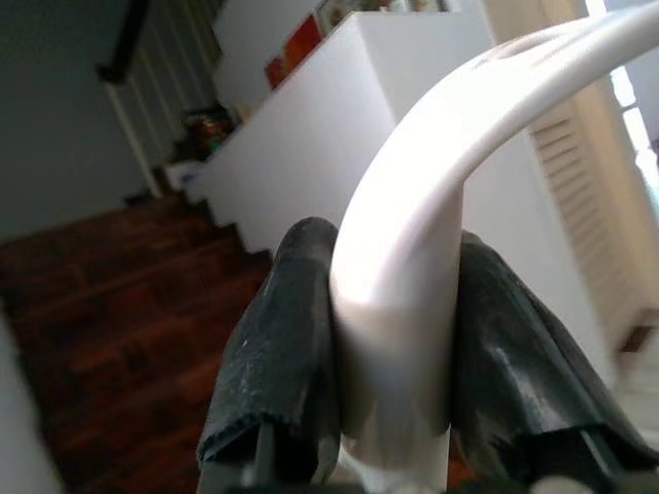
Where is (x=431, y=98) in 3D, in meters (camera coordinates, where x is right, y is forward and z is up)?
(0.015, 0.061, 0.021)

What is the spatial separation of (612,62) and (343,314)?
0.176 feet

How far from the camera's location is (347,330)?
0.209 ft

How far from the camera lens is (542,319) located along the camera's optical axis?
0.062m

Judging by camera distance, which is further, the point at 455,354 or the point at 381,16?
the point at 381,16

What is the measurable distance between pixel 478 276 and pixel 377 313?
2.0 cm

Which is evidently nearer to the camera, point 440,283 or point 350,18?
point 440,283

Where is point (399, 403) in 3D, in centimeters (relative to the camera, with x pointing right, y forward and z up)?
(1.1, 6.6, -2.6)

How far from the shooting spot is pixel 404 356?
0.063 metres

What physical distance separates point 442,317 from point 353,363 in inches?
0.61

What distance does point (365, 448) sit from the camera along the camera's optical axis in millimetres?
71

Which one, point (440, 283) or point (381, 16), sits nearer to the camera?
point (440, 283)

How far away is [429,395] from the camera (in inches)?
2.62

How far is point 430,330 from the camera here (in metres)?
0.062

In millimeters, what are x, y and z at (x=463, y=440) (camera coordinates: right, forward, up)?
(21, 65, -32)

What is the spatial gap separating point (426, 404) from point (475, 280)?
2.2cm

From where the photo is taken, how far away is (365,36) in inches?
35.15

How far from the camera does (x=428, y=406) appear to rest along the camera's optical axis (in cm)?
6.7

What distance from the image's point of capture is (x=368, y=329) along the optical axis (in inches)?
2.44
